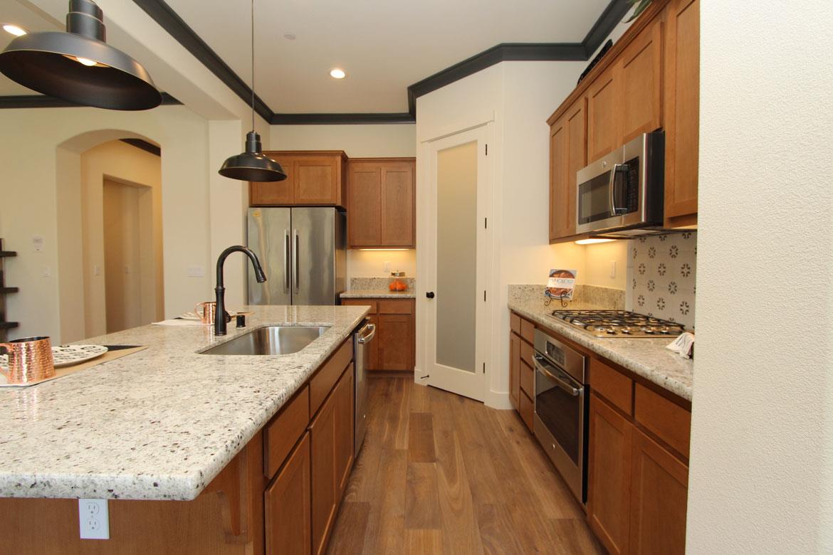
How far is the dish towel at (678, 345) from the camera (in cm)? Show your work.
Edges: (666, 345), (693, 345)
Physical size ≈ 10.0 cm
Size in pixels = 693 − 666 = 27 px
Focal length ≈ 350 px
Distance from the camera = focal length × physical size ÷ size in pixels = 350 × 10.0 ÷ 27 = 129.6 cm
